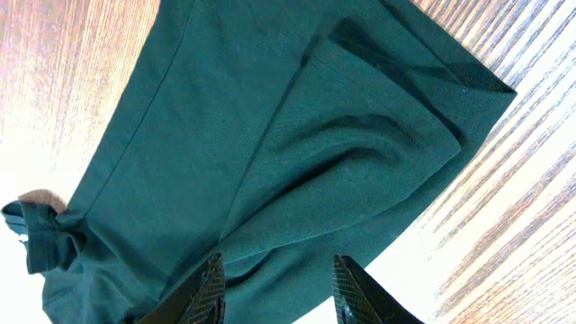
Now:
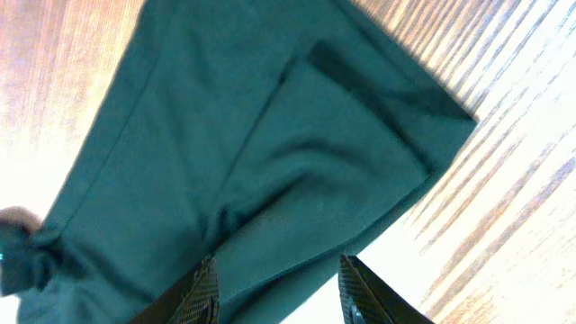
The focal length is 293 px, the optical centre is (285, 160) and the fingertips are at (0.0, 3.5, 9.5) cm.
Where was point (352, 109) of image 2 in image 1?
[378, 84]
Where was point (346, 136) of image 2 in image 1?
[375, 111]
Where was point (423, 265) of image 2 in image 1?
[442, 257]
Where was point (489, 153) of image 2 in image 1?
[517, 144]
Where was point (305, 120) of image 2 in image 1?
[330, 98]
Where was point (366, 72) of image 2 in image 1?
[393, 49]
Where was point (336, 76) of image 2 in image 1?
[360, 53]
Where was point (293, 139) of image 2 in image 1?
[319, 117]
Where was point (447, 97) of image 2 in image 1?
[484, 72]
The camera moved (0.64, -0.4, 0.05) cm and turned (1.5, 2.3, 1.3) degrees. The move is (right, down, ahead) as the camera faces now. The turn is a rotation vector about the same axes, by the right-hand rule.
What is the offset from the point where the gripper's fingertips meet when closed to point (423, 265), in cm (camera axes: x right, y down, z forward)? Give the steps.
In image 1: (442, 257)
Lens distortion: small
Without the rotation = (442, 257) rotated by (-1.5, -2.3, -1.3) degrees = (431, 260)
Parallax in x = 431 - 423 = 8 px, too small to triangulate
Estimated depth ≈ 21.5 cm
Right of the camera = (x - centre x) · depth / focal length = (423 - 285) · 21.5 / 293 = 10.1 cm
Down from the camera = (y - centre y) · depth / focal length = (265 - 160) · 21.5 / 293 = 7.7 cm
From the fingertips = (right, down, depth) - fingertips = (10.1, 7.7, 21.5) - (0.0, 3.5, 9.5) = (10.1, 4.2, 12.0) cm
Would the fingertips close on that exact spot? no
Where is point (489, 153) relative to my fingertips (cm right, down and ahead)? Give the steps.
In image 1: (517, 144)
Lens distortion: small
Without the rotation = (517, 144) rotated by (-1.5, -2.3, -1.3) degrees = (498, 147)
Parallax in x = 498 - 489 = 9 px, too small to triangulate
Estimated depth ≈ 18.5 cm
Right of the camera = (x - centre x) · depth / focal length = (489 - 285) · 18.5 / 293 = 12.9 cm
Down from the camera = (y - centre y) · depth / focal length = (153 - 160) · 18.5 / 293 = -0.4 cm
From the fingertips = (right, down, depth) - fingertips = (12.9, -0.4, 18.5) - (0.0, 3.5, 9.5) = (12.9, -3.9, 9.0) cm
Would the fingertips close on that exact spot? no
